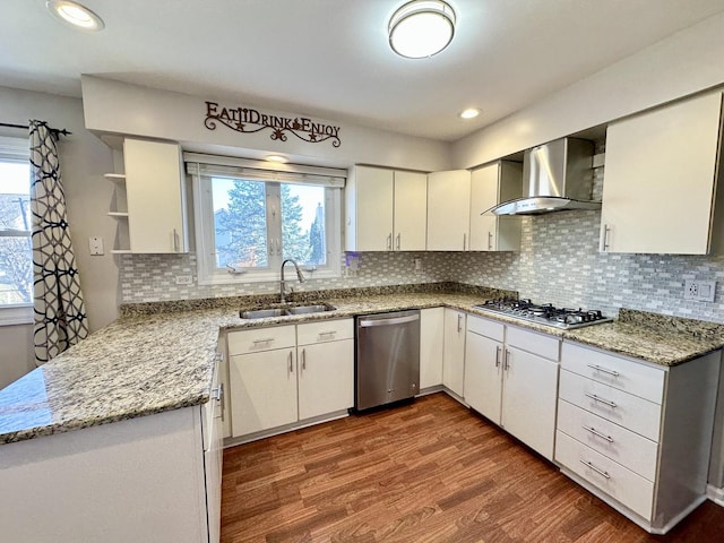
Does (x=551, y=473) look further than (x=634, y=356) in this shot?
Yes

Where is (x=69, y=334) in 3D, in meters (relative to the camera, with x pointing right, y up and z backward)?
(-1.96, -0.42, -2.00)

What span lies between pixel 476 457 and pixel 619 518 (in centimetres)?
70

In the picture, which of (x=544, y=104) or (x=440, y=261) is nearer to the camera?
(x=544, y=104)

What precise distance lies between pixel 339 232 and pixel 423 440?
73.5 inches

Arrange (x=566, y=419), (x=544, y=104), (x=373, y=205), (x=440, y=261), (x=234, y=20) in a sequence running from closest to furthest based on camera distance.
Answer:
1. (x=234, y=20)
2. (x=566, y=419)
3. (x=544, y=104)
4. (x=373, y=205)
5. (x=440, y=261)

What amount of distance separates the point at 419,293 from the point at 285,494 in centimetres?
209

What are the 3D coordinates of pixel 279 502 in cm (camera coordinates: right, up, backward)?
(-44, -125, -161)

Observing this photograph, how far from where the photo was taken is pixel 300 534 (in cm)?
143

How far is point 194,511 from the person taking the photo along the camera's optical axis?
103 cm

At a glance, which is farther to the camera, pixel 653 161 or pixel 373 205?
pixel 373 205

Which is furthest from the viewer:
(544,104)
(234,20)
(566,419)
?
(544,104)

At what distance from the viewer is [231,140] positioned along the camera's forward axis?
2.09 m

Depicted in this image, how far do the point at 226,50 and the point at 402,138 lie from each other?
1.55 metres

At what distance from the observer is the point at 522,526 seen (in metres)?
1.46

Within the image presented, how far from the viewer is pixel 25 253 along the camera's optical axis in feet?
6.66

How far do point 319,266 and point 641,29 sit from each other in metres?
2.49

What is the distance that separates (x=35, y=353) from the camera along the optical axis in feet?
6.44

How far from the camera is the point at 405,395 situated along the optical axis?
2555mm

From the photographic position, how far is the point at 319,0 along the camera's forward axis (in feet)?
3.99

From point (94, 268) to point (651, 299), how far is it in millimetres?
3669

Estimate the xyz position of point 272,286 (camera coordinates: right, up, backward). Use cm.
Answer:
(-79, -13, -262)

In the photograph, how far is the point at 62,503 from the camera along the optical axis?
0.88 m
